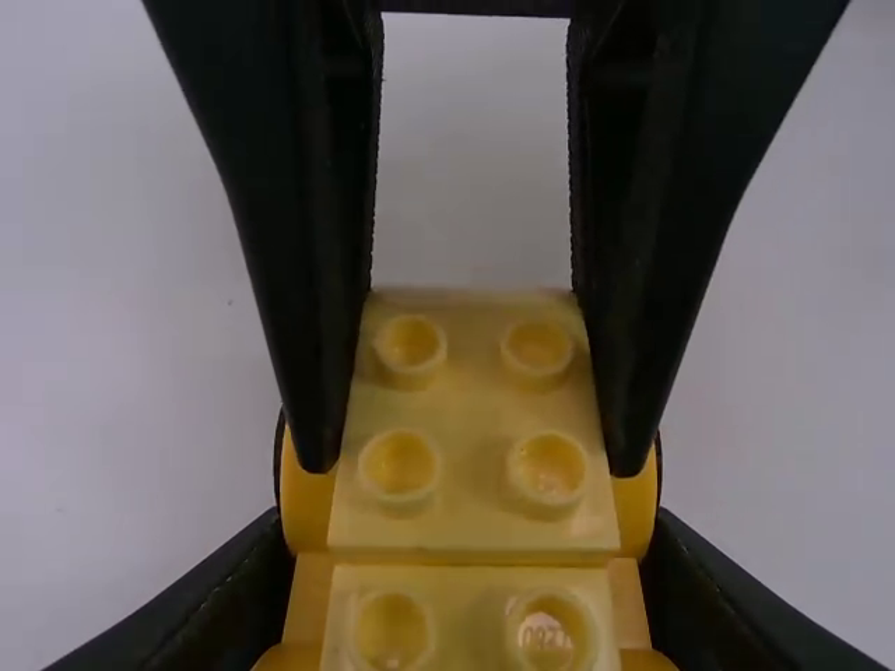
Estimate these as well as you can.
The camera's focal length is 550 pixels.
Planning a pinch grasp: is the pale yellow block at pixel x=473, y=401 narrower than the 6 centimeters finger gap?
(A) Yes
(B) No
(A)

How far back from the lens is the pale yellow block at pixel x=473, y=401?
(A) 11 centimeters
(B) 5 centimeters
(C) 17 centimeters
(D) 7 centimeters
(D)

